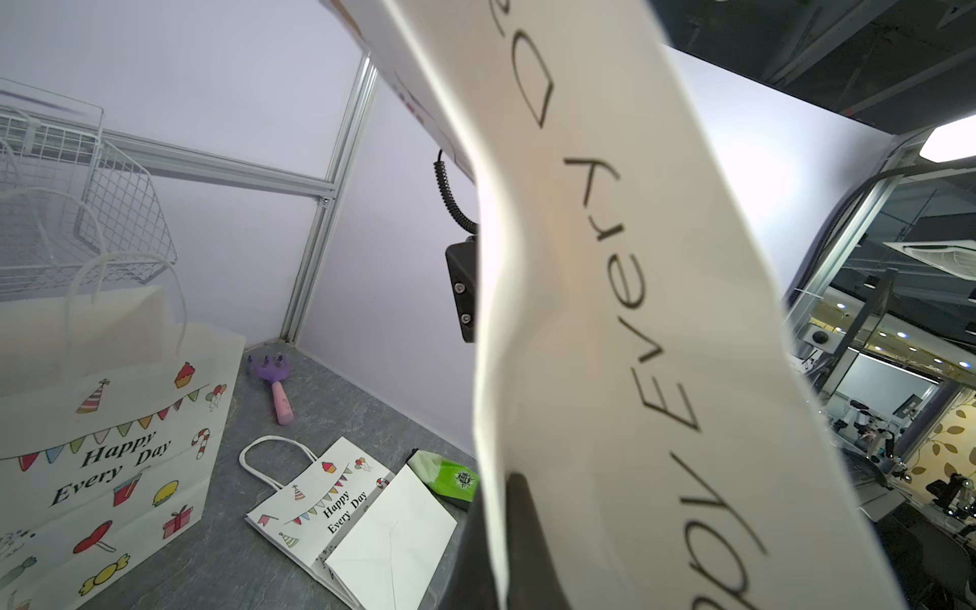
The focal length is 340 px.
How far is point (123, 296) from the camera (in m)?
0.380
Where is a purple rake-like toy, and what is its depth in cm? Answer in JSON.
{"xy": [272, 371], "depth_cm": 73.8}
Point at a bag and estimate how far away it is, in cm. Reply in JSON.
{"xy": [110, 435], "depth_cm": 30.8}
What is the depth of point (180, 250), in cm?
58.7
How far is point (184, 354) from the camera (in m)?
0.344
